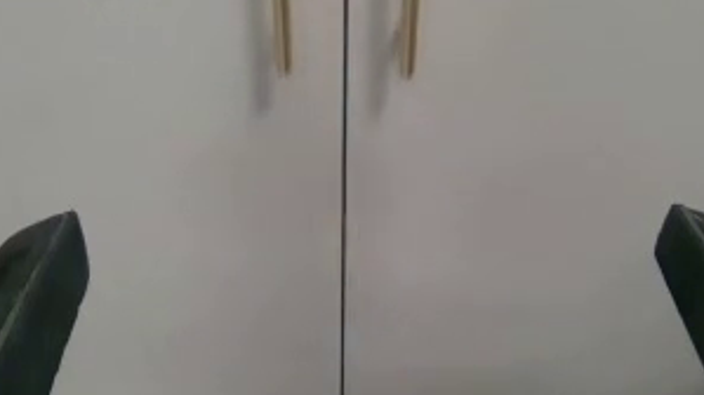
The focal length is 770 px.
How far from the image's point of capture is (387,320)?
0.64 metres

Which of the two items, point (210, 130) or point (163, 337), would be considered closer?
point (210, 130)

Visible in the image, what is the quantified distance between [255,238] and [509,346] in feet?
0.79

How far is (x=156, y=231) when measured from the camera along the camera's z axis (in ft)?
1.91

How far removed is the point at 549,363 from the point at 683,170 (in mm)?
212

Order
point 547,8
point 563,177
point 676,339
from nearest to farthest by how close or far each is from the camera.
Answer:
point 547,8 < point 563,177 < point 676,339

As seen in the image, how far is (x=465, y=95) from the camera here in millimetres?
516

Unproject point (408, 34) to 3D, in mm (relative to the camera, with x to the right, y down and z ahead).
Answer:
(33, -96, 468)

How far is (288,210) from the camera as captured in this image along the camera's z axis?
0.57 metres

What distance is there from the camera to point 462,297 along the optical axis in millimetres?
626

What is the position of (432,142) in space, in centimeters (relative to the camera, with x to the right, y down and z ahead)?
(5.4, -3.7, 53.7)

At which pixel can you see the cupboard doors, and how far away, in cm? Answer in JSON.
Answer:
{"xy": [559, 118], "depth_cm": 52.6}

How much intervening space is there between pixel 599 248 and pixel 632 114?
11.6cm

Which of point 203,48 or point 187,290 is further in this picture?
point 187,290

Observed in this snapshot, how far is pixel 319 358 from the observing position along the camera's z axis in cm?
67.0

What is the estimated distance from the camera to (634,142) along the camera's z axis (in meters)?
0.54

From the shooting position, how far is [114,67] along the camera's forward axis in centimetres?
50.1

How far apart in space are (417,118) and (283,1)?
0.13 metres
